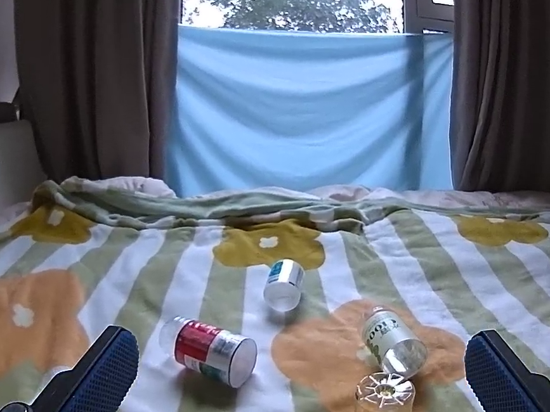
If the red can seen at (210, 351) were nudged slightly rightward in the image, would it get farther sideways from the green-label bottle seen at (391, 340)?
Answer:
No.
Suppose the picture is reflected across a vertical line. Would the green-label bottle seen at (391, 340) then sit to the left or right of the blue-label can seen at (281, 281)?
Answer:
Left.
